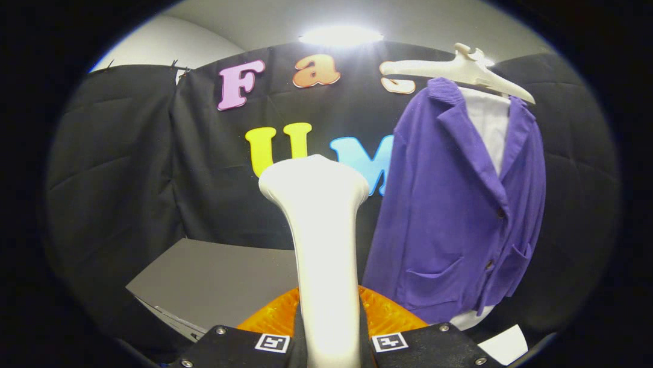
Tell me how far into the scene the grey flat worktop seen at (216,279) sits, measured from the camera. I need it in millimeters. 328 millimeters
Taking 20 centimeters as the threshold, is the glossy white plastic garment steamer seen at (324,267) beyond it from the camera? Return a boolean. False
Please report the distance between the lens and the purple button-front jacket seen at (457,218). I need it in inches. 11.3 inches
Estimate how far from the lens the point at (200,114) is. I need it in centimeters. 83.2 centimeters
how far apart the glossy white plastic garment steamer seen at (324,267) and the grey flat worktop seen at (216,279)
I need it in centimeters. 37.1 centimeters
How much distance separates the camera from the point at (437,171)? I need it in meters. 0.286 meters
